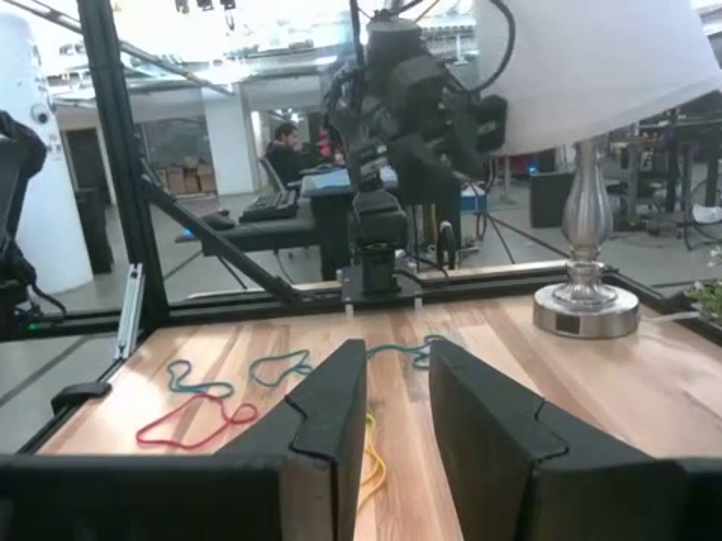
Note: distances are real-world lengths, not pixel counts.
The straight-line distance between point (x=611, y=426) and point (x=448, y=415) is 40.8 centimeters.
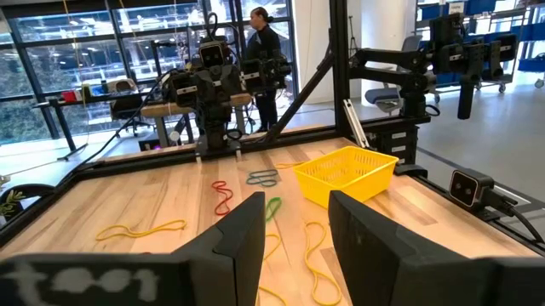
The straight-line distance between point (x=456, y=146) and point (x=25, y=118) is 517.5 centimeters.
